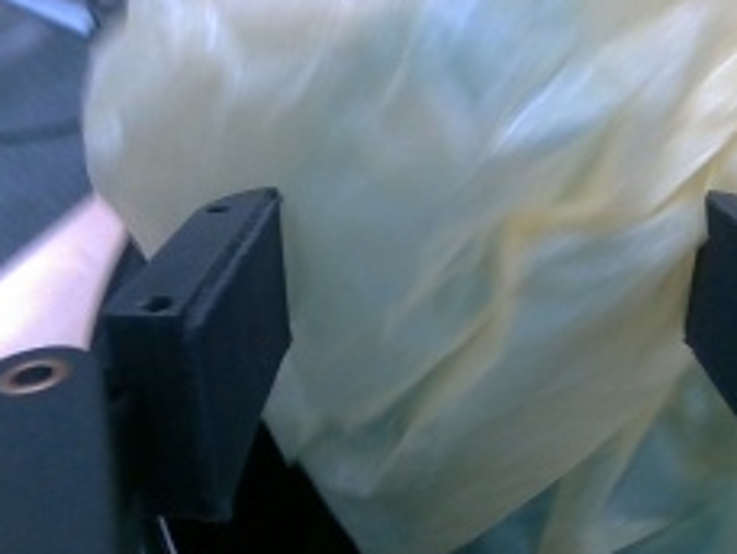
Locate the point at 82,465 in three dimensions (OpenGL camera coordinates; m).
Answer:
(-0.025, -0.016, -0.064)

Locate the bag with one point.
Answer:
(542, 198)

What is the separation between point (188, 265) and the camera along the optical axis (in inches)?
3.52

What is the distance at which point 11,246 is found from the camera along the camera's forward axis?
1389mm

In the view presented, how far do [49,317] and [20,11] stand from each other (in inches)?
65.00

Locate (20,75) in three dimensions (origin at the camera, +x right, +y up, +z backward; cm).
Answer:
(-79.3, 46.5, -169.7)

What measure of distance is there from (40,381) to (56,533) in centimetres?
2.4

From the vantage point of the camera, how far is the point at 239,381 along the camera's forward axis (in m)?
0.092

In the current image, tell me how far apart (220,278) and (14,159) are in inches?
63.77

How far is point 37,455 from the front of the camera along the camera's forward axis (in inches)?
2.59

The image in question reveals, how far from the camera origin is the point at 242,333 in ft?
0.308

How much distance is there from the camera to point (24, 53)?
1.747 metres

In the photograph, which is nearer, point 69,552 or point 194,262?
point 69,552

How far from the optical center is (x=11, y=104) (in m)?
1.633

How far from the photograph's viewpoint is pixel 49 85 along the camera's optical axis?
5.502 feet
